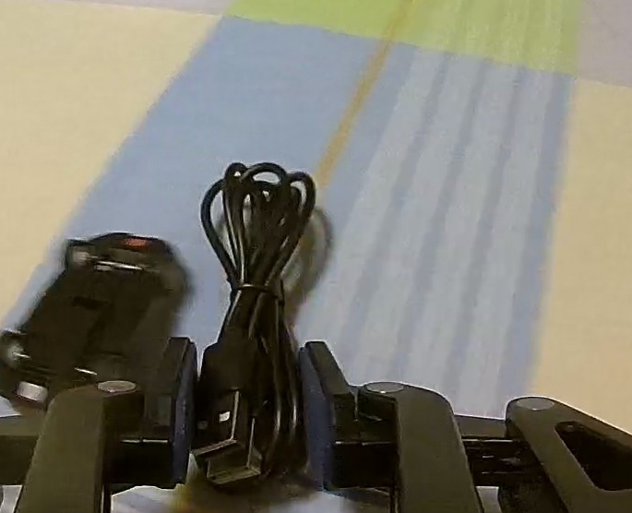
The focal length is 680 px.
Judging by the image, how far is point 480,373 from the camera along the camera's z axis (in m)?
0.177

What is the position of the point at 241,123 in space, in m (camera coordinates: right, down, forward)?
(-0.025, -0.046, 0.234)

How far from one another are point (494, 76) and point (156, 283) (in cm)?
15.0

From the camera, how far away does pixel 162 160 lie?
0.733ft

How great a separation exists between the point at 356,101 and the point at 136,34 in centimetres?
9.9

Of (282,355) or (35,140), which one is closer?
(282,355)

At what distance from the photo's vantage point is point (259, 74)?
0.820ft

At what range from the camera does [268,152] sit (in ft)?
0.740

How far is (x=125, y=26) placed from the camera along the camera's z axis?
0.271 metres

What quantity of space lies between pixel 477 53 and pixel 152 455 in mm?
213

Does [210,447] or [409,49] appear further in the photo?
[409,49]

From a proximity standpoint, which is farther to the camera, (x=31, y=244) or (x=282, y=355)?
(x=31, y=244)

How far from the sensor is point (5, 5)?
286 millimetres

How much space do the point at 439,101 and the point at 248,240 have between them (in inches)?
4.03

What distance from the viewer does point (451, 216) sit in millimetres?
208

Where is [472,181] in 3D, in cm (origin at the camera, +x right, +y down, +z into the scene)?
(5.0, -2.3, 21.6)

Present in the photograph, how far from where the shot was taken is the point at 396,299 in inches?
7.51
